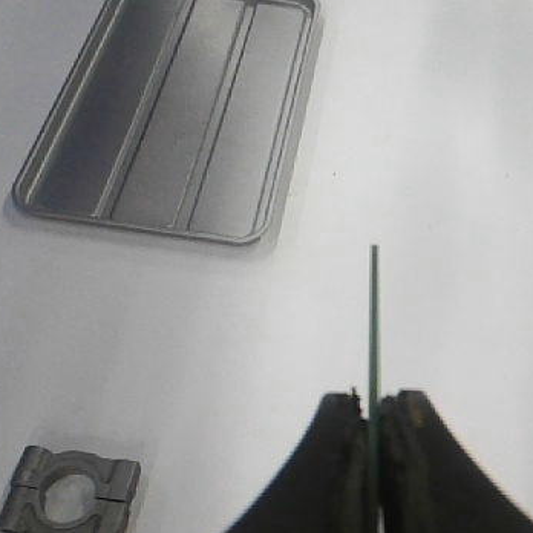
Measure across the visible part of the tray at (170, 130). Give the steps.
Actual size ≈ 14.7 cm
Edges: (64, 85), (297, 125)
Size in the image = sqrt((297 - 64)^2 + (125 - 85)^2) = 236 px
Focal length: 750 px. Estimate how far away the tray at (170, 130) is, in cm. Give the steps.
Depth = focal length * actual size / size in the image = 750 * 14.7 / 236 = 46.7 cm
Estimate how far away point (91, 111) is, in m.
0.477
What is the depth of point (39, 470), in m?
0.339
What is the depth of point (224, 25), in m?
0.537
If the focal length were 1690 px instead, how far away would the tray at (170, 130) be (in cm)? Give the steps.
Depth = focal length * actual size / size in the image = 1690 * 14.7 / 236 = 105.3 cm
